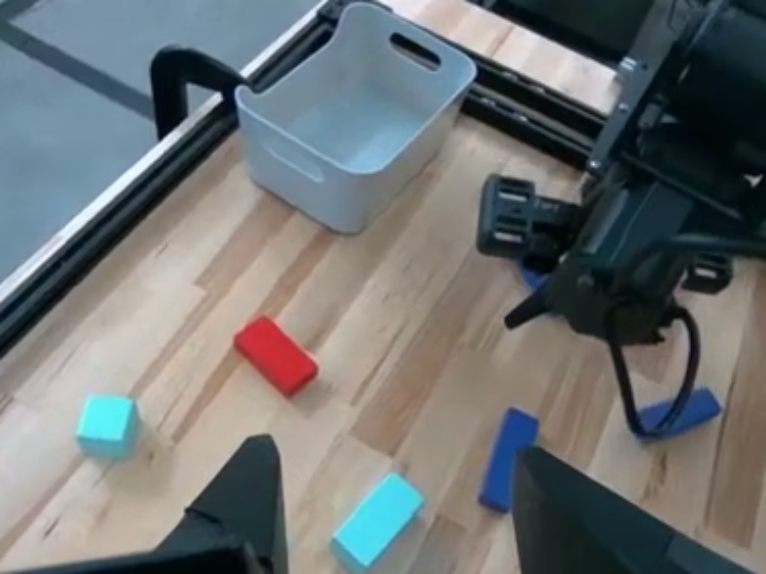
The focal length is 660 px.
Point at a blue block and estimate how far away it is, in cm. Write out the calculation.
Location: (389, 505)
Opposite edges: (342, 561), (410, 485)
Span in the image = sqrt((410 - 342)^2 + (561 - 485)^2) = 102 px
True span: about 6.4 cm
Depth = focal length * true span / span in the image = 660 * 6.4 / 102 = 41.4 cm
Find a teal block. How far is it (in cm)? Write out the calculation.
Location: (109, 419)
Opposite edges: (104, 457), (112, 396)
Span in the image = sqrt((112 - 104)^2 + (457 - 396)^2) = 62 px
True span: about 4.0 cm
Depth = focal length * true span / span in the image = 660 * 4.0 / 62 = 42.6 cm
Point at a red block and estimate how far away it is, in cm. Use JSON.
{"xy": [262, 342], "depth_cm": 48.4}
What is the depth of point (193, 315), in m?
0.500
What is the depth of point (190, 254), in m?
0.527
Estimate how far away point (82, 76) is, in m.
1.771
